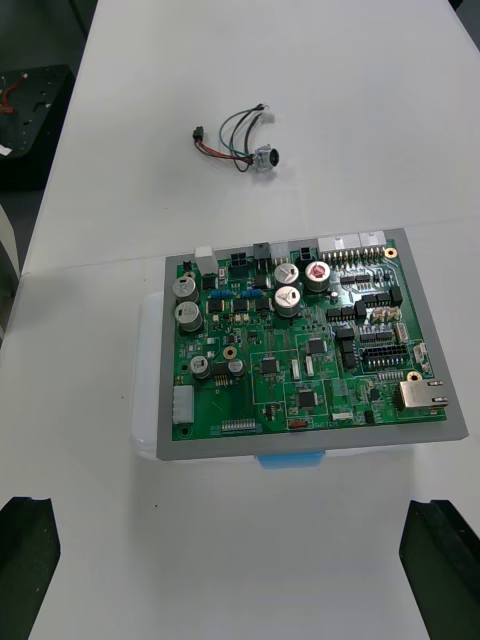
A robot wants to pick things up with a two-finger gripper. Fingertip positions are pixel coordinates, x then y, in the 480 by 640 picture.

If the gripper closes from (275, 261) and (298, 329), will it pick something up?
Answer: Yes

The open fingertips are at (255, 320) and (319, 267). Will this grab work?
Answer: No

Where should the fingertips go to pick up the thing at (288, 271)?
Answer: [[283, 257], [293, 332]]

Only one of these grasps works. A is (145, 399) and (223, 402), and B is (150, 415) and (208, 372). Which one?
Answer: A

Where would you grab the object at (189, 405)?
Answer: [[157, 409], [211, 402]]

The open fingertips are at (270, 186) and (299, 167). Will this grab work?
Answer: No

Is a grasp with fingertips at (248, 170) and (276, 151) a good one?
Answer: Yes

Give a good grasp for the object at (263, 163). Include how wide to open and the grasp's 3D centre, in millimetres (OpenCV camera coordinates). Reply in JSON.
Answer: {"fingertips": [[247, 166], [286, 161]], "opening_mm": 56, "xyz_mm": [47, -226, 563]}

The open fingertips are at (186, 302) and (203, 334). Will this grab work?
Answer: No

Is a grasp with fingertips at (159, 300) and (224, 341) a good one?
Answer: No

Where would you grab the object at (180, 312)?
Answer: [[171, 327], [210, 312]]

